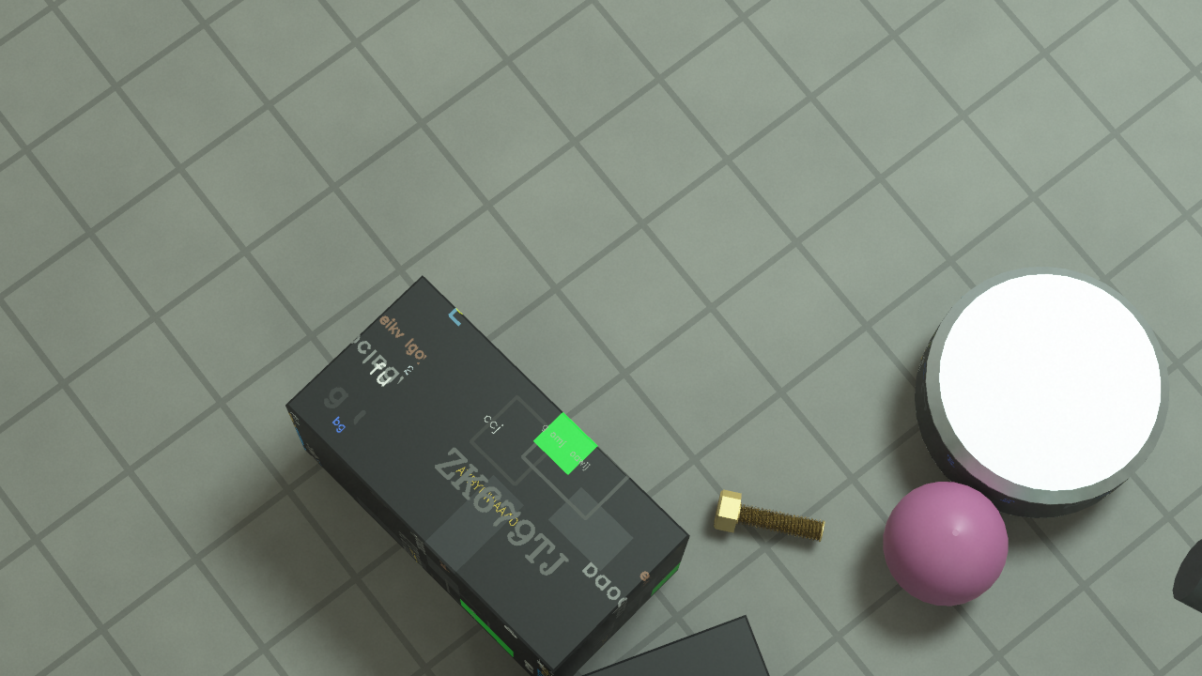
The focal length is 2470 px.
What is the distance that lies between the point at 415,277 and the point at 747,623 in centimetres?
19.0

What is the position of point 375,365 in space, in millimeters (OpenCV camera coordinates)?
(-74, 9, 812)

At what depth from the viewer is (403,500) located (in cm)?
80.1

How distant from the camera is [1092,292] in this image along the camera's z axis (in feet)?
2.83

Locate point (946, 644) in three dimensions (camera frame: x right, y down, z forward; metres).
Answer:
(0.121, 0.107, 0.867)

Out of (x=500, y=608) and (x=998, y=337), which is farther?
(x=998, y=337)

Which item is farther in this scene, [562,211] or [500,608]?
[562,211]

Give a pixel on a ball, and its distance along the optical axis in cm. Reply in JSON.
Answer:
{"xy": [945, 544], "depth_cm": 83.3}

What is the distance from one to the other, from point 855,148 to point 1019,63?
0.232 ft

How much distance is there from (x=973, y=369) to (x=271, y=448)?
24.8 centimetres

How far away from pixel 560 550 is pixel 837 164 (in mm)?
200

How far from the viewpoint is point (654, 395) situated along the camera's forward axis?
2.907ft

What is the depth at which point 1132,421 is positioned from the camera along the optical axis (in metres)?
0.85

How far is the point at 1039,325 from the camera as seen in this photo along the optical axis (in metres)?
0.86

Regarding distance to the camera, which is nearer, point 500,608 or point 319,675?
point 500,608

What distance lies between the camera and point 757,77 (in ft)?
3.01

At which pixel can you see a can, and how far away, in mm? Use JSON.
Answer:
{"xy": [1041, 391], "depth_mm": 854}

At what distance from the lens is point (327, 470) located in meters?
0.87

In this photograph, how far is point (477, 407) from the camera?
31.88 inches
